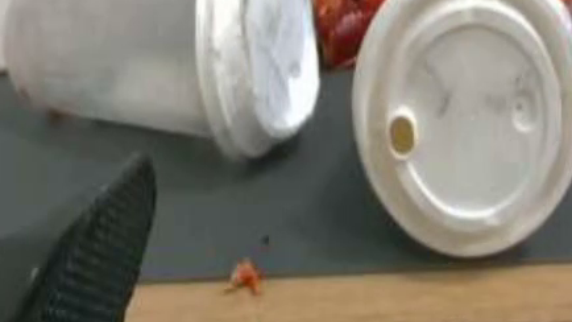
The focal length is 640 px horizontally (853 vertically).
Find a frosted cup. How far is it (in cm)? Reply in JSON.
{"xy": [186, 37], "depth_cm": 27.4}
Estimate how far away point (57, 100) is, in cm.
33.5
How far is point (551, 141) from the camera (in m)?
0.235
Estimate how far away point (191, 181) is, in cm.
30.7
